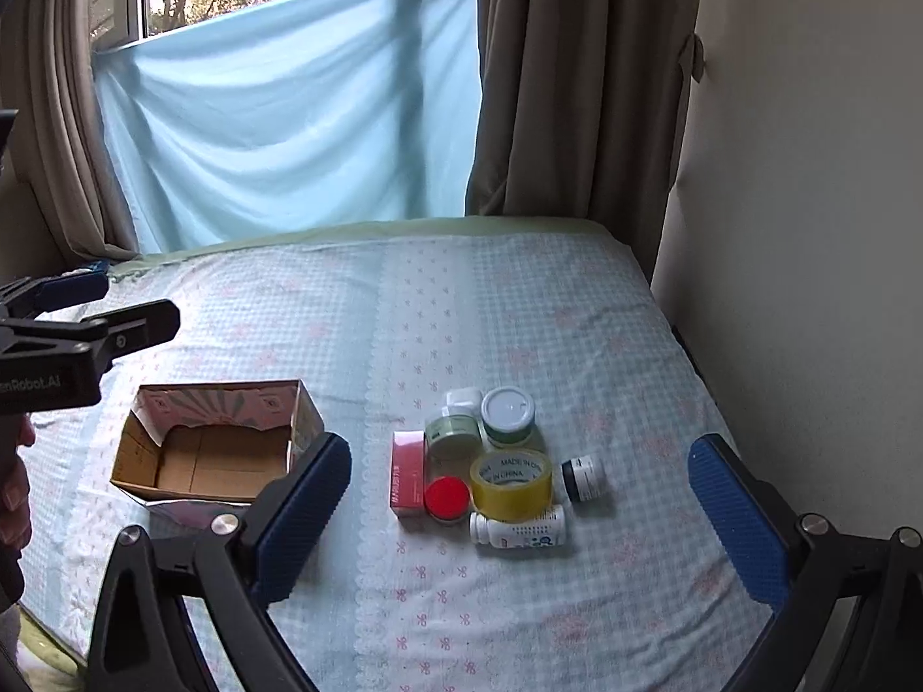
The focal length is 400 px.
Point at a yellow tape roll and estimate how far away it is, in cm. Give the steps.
Position in the image: (507, 498)
Opposite edges: (471, 485), (551, 485)
Size in pixels = 551 - 471 = 80 px
Actual size: about 8.7 cm
Distance from the camera = focal length * actual size / size in pixels = 400 * 8.7 / 80 = 43.5 cm
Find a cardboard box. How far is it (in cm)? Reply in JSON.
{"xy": [198, 450], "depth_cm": 44.7}
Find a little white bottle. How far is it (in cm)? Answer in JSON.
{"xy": [547, 530], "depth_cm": 39.9}
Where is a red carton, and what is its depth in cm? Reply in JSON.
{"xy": [409, 444], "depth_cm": 47.1}
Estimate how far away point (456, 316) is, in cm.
68.3
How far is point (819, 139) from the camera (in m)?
0.437
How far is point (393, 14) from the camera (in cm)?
72.8
